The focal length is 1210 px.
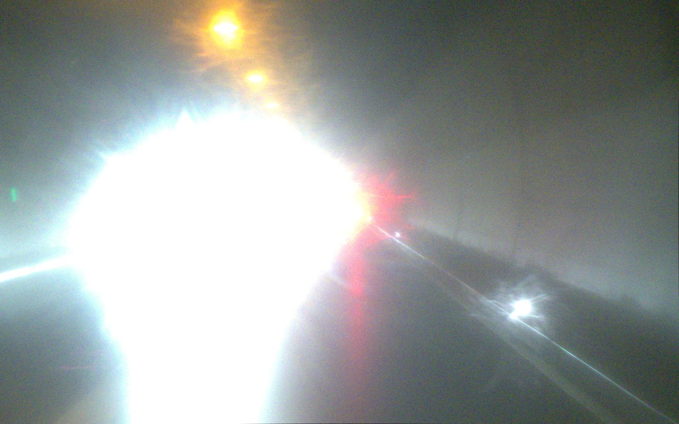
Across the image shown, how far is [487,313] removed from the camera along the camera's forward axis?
50.7ft

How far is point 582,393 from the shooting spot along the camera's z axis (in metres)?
9.32

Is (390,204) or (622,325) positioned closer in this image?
(622,325)

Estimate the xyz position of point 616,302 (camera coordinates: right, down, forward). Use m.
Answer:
(3.41, 1.15, 14.77)

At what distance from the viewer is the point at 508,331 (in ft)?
45.2

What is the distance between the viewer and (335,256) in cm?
2913

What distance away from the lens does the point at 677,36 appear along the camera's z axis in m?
12.3

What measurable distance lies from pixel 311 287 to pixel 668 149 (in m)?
16.9

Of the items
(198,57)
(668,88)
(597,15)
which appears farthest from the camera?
(198,57)

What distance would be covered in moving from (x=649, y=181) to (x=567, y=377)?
4055 mm

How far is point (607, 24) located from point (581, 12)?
0.89m

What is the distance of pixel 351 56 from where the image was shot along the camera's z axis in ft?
102

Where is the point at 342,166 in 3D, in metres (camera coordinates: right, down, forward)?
(0.12, -0.97, 29.01)

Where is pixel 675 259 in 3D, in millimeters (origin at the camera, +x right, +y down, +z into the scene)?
(3516, 540, 12596)

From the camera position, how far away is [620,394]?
911 cm

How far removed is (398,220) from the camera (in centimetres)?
2917

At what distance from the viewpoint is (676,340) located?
37.9 ft

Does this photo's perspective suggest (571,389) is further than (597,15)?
No

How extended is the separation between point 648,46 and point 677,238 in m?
2.29

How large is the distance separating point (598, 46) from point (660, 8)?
3387 millimetres

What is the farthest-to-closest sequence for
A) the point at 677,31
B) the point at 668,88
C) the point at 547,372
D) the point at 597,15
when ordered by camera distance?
the point at 597,15 > the point at 668,88 > the point at 677,31 > the point at 547,372

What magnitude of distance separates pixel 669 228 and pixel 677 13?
230 centimetres

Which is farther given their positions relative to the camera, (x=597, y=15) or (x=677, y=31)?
(x=597, y=15)
